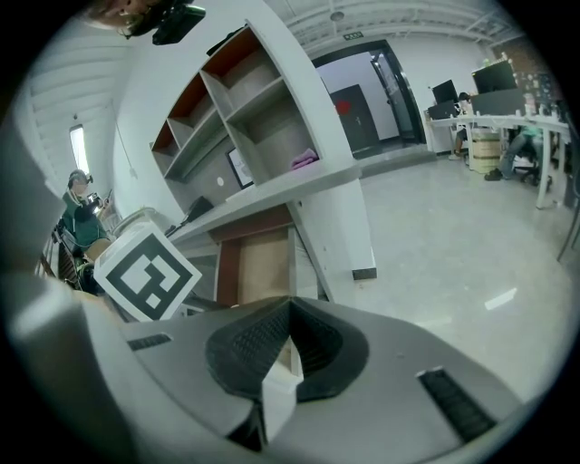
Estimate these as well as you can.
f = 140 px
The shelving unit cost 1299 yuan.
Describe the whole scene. A fisheye view looks past a gripper with dark, textured fingertips toward a wooden shelving unit with a counter. A black-and-white square marker is on the left, near a person in dark green. On the right, a pale shiny floor leads to an open doorway and desks with monitors.
how about the spot at x=352, y=131, is it farther than 700 cm from the camera
Return a boolean. false
How much distance separates the camera from the spot at x=244, y=289? In cm, please. Round it. Number only. 28
Let me check the distance from the point at x=264, y=264 to the spot at x=328, y=339. In cm, please. Round it. Number only. 22
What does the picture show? It shows a gripper's fisheye view of an office-like room with a shelving unit, a doorway and desks.
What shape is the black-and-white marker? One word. Square
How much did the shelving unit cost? The shelving unit cost 1299 yuan.
